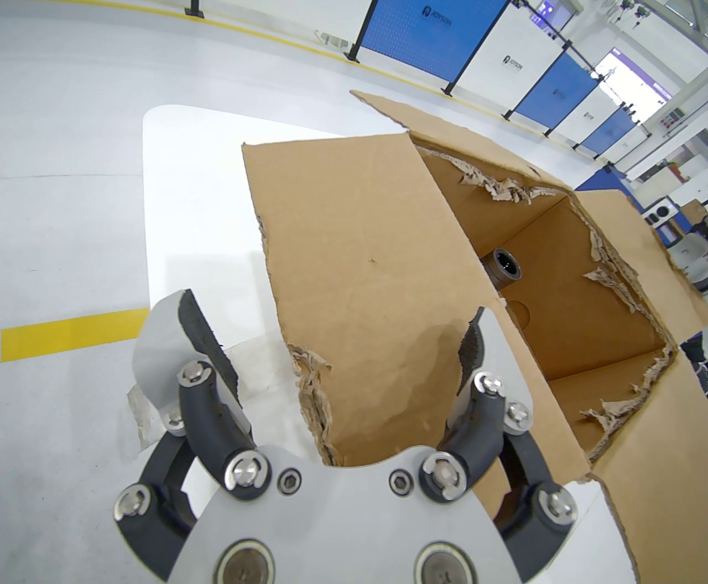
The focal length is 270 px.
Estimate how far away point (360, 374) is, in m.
0.12
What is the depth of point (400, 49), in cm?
262.5
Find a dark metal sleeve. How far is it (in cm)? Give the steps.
Position in the image: (503, 266)
Edges: (492, 251), (511, 283)
Apparent size = sqrt((511 - 492)**2 + (283 - 251)**2) = 37 px
Physical size ~ 4.8 cm
Depth = focal length * physical size / apparent size = 270 * 4.8 / 37 = 35.0 cm
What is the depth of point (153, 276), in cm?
22.8
